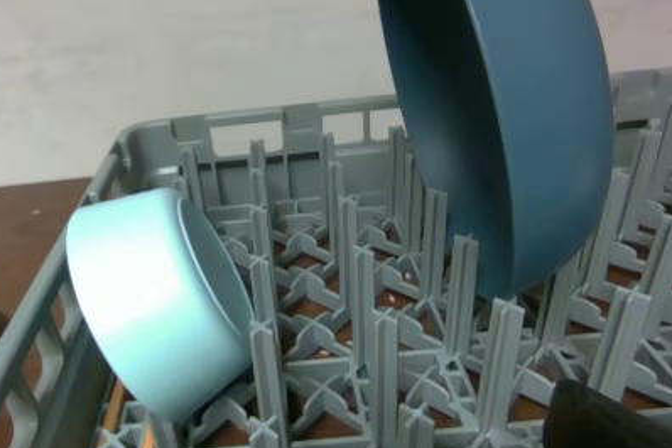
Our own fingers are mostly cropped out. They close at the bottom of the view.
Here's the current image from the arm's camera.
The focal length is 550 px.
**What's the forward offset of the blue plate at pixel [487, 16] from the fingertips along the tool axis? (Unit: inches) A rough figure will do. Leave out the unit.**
4

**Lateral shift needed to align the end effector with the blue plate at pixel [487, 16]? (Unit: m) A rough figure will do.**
0.07 to the right

